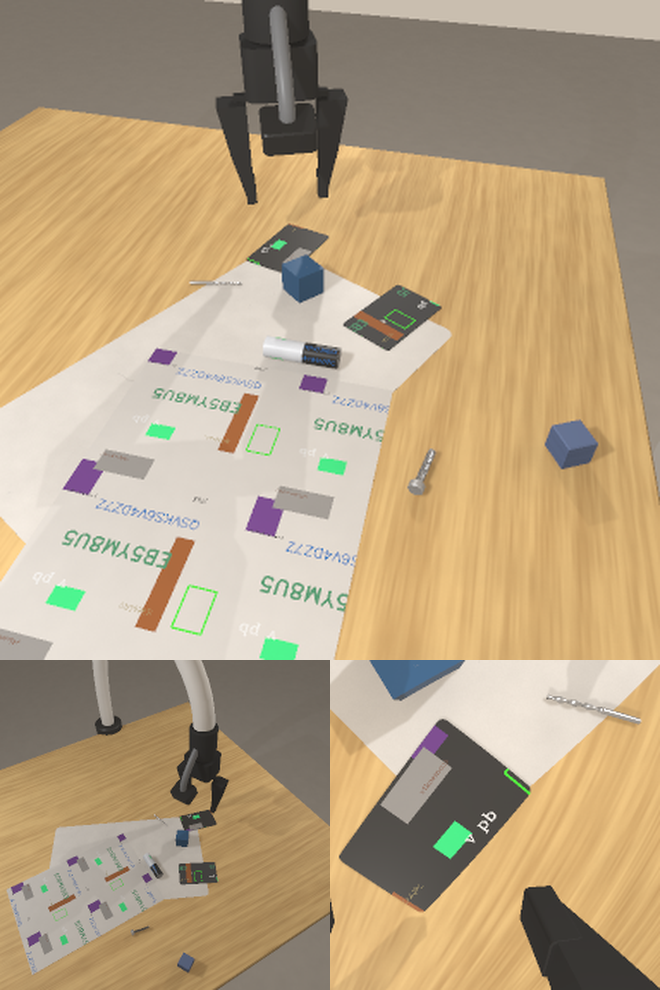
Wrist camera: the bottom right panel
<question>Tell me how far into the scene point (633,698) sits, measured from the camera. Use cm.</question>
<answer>About 14.7 cm.</answer>
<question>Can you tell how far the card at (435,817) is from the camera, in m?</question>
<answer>About 0.149 m.</answer>
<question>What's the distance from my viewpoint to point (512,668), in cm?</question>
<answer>About 13.2 cm.</answer>
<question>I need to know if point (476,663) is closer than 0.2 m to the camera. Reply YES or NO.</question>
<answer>YES.</answer>
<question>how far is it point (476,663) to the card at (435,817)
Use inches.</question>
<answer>About 2.8 in.</answer>
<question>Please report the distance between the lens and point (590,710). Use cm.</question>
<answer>About 14.5 cm.</answer>
